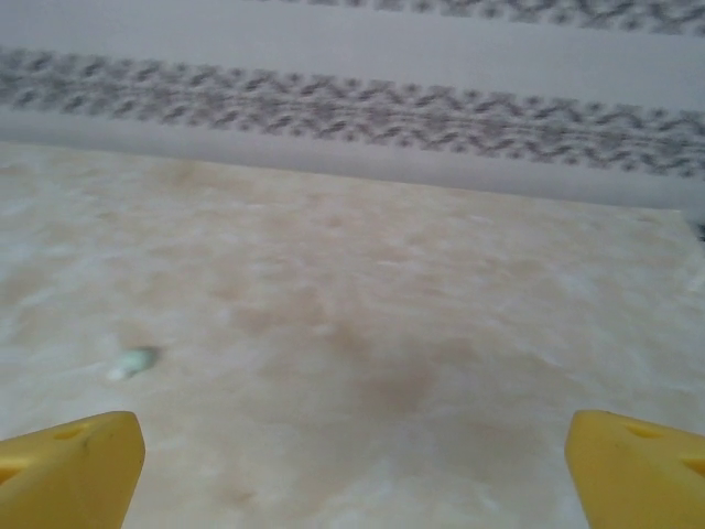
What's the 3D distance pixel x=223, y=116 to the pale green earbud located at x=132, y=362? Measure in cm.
Approx. 29 centimetres

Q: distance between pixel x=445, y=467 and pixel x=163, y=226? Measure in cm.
Approx. 33 centimetres

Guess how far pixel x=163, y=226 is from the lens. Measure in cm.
Approx. 42 centimetres

